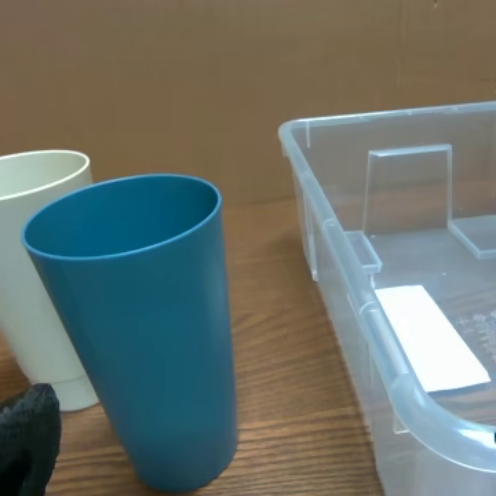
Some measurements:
[request] hey, quick one: which side does the dark cup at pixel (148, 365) need to scoot toward to be centred horizontally in the picture?
[reply] Right
[request] if the fingers only open to 40 millimetres, is the dark cup narrow enough for them? Write 1 for yes and 0 for no.
[reply] 0
